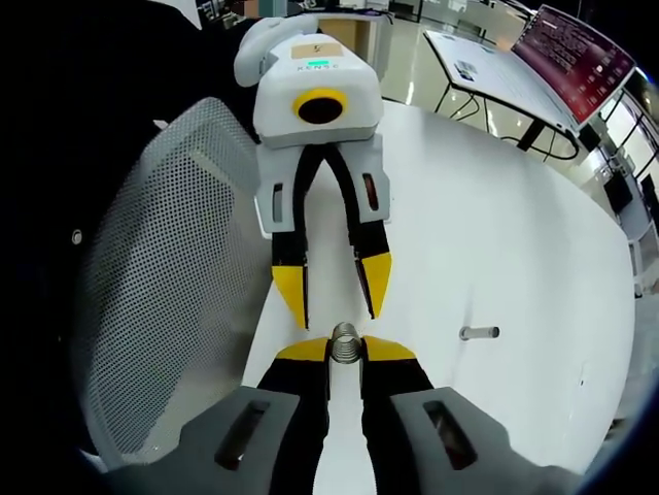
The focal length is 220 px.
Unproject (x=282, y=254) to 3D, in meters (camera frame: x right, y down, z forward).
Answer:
(-0.037, 0.007, 0.143)

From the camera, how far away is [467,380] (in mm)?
177

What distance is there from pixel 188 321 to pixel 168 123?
188mm

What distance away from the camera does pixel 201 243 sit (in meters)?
0.18

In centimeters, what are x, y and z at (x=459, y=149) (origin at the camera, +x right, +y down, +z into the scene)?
(21.3, -16.5, 31.4)

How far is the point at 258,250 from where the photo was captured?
261mm

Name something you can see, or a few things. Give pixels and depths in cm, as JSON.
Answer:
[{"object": "spring", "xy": [346, 337], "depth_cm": 11.6}]

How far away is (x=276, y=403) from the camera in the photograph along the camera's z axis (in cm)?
5.0

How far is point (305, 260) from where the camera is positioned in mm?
147

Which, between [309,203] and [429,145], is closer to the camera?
[309,203]

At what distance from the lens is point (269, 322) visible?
21.4cm

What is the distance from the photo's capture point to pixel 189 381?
160 millimetres

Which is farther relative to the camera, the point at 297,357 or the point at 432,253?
the point at 432,253

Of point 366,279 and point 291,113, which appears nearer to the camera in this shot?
point 291,113

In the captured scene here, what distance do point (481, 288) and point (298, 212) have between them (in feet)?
0.75

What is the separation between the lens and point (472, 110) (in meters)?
1.47

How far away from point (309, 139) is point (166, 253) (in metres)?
0.15

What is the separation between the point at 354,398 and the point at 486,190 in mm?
338
